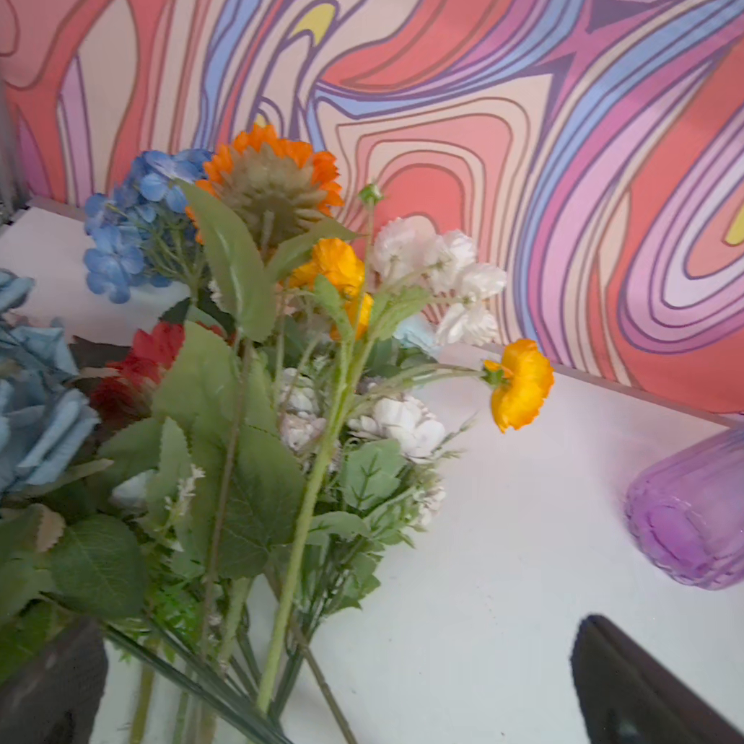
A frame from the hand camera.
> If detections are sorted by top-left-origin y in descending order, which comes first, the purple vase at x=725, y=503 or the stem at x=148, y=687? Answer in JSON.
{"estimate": "the stem"}
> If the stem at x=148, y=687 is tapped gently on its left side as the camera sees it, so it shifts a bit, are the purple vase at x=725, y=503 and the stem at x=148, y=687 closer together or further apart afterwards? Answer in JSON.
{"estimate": "closer together"}
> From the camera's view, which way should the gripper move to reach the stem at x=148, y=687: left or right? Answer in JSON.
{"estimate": "left"}
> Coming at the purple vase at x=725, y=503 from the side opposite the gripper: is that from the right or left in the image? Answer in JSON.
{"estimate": "right"}
